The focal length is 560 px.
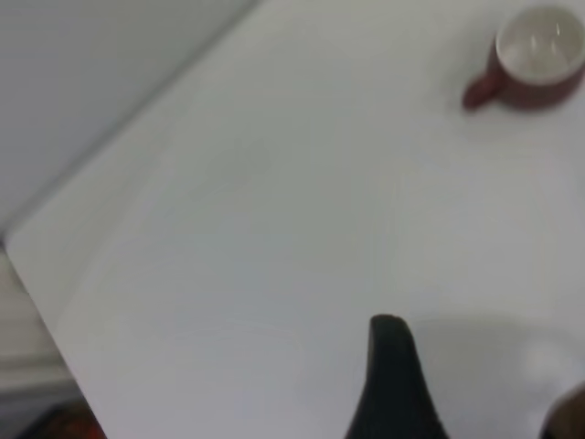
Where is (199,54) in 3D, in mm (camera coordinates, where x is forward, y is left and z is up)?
(732, 129, 224)

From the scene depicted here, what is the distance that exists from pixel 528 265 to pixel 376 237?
158mm

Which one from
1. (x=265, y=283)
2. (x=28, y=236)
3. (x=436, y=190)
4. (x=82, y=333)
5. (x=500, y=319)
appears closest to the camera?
(x=500, y=319)

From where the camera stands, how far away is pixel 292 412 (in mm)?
624

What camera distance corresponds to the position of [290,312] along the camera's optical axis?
642 mm

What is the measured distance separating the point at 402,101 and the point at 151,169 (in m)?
0.33

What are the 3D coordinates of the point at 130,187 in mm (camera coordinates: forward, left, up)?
(735, 220, 50)

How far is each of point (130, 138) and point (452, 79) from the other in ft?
1.36

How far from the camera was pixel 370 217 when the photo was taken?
629 mm

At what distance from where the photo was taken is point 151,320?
696 mm

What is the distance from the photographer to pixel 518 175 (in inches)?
23.09

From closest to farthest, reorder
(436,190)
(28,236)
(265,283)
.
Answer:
(436,190)
(265,283)
(28,236)

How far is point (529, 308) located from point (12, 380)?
1.995 feet

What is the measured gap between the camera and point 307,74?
67.9 cm

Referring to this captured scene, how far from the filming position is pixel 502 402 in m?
0.56

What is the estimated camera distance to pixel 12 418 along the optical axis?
2.439 feet

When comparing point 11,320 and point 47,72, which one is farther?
point 11,320

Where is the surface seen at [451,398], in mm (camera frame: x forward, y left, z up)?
(575, -155, -176)

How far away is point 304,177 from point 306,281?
4.81 inches

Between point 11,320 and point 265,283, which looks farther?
point 11,320

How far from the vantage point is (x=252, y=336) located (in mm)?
651

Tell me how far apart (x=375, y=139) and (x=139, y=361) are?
392mm
